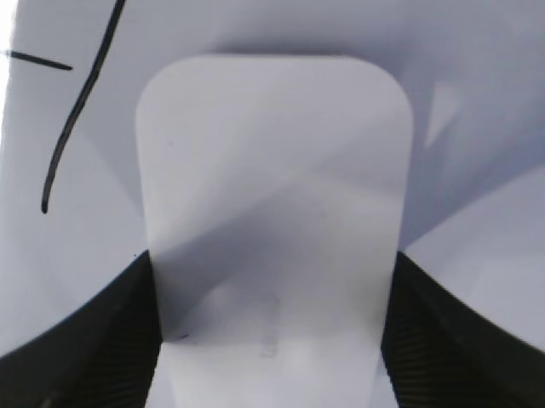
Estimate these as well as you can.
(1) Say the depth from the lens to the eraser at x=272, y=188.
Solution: 0.098 m
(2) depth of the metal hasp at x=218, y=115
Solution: No metal hasp in view, so I can't say.
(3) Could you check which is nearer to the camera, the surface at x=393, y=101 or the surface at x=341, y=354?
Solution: the surface at x=393, y=101
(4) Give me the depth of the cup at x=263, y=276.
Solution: The camera can't see the cup from here.
